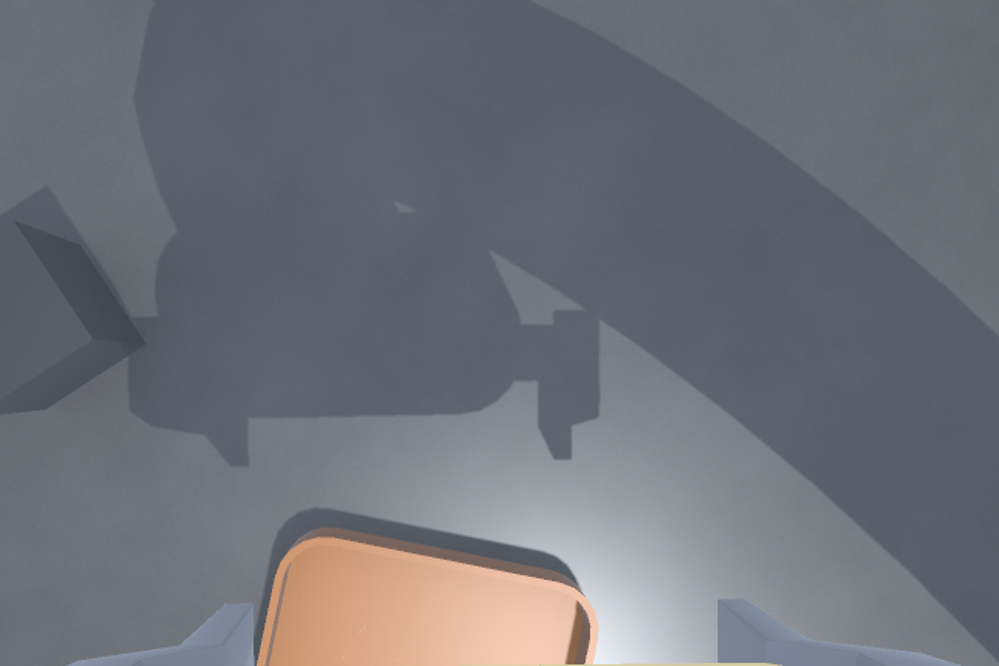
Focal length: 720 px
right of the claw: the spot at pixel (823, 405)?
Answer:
Yes.
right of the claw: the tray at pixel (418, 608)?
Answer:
No.
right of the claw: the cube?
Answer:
No.
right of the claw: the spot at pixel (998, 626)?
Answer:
Yes.
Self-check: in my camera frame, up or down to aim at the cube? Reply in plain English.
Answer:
Aiming the end effector at the cube requires, in the camera image, a move up.
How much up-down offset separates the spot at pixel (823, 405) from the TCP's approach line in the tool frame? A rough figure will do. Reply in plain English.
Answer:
In the gripper's frame, the spot at pixel (823, 405) sits relative to its pointing line, up or down, at 4 cm up.
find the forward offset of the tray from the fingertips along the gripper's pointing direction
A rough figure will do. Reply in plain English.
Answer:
The gripper's remaining advance to be level with the tray is 8 cm.
